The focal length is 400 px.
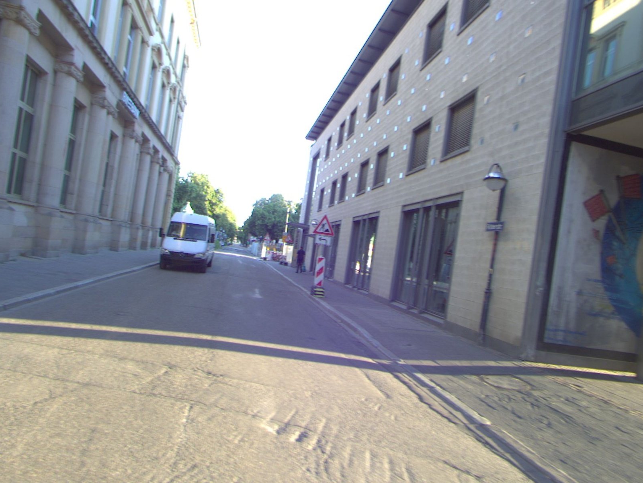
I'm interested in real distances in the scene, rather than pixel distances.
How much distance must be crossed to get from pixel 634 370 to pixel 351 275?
41.6 feet

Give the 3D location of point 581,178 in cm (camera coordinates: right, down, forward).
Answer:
(489, -113, 770)

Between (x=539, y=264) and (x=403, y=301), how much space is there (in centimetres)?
624

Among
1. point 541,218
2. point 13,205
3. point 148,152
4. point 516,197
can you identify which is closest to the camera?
point 541,218

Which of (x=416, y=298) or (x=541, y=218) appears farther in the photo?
(x=416, y=298)

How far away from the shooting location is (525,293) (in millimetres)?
7659

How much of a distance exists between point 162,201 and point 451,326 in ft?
81.0

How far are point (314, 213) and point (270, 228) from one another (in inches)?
1821

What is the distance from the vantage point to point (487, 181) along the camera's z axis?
27.7ft

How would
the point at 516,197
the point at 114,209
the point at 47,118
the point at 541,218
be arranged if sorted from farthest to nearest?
1. the point at 114,209
2. the point at 47,118
3. the point at 516,197
4. the point at 541,218

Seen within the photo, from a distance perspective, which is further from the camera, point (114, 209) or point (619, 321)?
point (114, 209)

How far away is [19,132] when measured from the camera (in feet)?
36.9

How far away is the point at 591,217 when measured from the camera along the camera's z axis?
7.77 meters

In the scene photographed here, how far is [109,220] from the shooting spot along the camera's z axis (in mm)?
18786

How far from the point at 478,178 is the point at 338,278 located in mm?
12013

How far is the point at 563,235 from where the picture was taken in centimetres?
760

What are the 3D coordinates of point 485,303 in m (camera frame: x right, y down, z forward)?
(3.57, 1.30, 8.76)

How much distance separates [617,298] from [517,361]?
243 cm

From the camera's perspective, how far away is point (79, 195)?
15.0 m

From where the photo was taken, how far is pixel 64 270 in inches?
425

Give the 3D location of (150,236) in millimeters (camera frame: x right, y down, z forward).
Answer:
(-11339, -288, 25806)

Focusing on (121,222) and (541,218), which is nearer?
(541,218)

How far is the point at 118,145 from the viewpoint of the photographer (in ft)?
62.6
